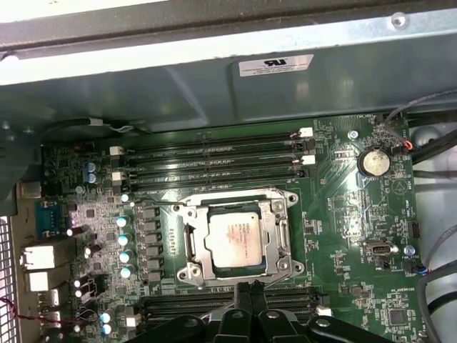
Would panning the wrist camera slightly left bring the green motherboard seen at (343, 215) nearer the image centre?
no

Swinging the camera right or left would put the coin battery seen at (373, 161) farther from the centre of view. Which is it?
left

